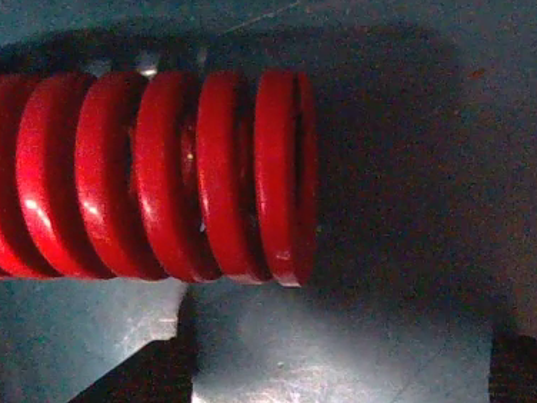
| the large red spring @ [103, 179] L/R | Left |
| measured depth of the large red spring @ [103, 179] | 7.0 cm |
